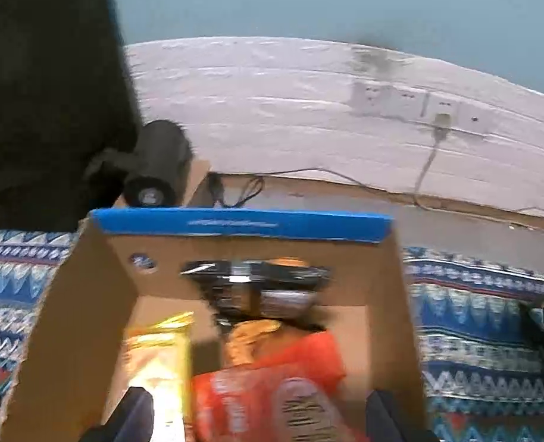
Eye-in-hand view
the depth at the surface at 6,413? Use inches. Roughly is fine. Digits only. 5
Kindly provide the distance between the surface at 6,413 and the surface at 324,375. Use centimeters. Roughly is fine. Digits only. 18
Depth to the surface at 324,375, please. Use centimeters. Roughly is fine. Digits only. 18
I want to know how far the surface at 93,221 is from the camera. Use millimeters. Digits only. 255
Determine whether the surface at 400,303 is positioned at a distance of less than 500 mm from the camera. yes
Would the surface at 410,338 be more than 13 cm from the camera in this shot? yes
